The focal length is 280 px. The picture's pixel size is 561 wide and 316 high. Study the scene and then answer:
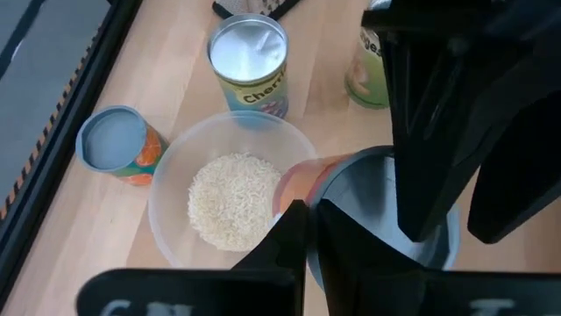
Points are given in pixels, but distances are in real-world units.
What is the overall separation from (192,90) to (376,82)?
8.11 inches

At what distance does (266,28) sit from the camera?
9.31 inches

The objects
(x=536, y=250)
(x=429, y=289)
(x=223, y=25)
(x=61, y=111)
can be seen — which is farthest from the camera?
(x=61, y=111)

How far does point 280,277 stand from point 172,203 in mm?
271

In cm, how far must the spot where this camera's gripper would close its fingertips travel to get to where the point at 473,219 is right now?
7.5

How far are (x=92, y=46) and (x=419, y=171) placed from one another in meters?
0.384

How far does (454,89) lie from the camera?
8.0 cm

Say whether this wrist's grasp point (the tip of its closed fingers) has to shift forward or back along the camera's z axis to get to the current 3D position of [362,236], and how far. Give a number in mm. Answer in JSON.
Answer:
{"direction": "back", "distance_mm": 36}

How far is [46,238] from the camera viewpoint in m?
0.284

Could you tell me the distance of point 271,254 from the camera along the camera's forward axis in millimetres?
65

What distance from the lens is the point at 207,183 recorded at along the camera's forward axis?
0.286m

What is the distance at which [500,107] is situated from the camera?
79 mm

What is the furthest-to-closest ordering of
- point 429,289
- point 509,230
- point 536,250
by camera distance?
point 536,250
point 509,230
point 429,289

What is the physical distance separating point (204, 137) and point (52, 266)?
0.194 m

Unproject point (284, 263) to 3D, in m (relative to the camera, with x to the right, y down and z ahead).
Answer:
(0.000, 0.022, 0.061)

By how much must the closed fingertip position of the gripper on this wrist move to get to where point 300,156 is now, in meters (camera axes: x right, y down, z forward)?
(0.007, -0.023, 0.172)

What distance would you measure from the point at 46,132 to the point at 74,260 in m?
0.142

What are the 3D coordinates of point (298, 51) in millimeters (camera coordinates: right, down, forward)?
(19, -134, 346)

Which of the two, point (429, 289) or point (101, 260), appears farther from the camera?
point (101, 260)

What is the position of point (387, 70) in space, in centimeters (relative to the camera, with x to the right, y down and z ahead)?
(3.9, -3.4, 10.7)

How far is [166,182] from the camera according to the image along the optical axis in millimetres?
285

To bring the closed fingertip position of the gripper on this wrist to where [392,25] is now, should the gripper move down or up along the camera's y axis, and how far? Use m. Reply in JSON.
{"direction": "up", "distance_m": 0.062}

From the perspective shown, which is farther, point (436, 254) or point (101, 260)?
point (101, 260)

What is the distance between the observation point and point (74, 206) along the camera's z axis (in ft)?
0.964

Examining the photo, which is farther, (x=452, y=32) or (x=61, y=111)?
(x=61, y=111)

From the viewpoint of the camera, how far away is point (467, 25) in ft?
0.219

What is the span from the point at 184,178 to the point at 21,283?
18.1cm
